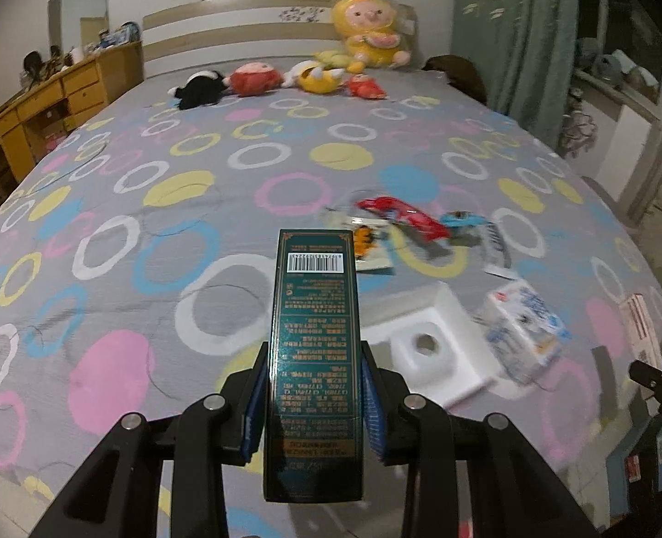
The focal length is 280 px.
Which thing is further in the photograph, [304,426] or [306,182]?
[306,182]

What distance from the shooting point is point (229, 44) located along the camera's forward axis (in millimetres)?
1247

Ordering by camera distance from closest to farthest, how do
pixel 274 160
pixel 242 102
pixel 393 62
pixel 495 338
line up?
pixel 495 338 → pixel 274 160 → pixel 242 102 → pixel 393 62

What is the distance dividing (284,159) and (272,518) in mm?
455

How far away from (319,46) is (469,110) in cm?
110.7

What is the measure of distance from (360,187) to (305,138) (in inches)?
7.68

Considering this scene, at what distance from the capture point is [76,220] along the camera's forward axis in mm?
309

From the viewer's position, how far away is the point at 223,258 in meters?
0.27

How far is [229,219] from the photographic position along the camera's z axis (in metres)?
0.32

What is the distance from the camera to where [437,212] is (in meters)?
0.36

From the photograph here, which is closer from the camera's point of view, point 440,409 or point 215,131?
point 440,409

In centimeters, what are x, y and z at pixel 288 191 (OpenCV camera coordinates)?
(-5.6, -10.4, 36.3)

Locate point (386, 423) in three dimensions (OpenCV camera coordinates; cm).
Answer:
(1.6, 4.2, 6.8)

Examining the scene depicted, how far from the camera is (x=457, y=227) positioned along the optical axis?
1.019 ft

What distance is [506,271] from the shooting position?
0.30 meters

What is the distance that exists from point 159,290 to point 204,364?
0.10 m

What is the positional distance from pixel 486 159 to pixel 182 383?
0.68 meters

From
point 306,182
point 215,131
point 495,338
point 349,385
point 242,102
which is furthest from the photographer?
point 242,102

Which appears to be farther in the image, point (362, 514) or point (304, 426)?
point (362, 514)

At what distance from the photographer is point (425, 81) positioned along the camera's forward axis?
1.15 metres

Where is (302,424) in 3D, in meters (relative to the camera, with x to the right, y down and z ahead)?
(-0.009, 0.052, 0.084)

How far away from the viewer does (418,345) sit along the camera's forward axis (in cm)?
19.9

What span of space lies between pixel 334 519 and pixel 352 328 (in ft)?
0.47
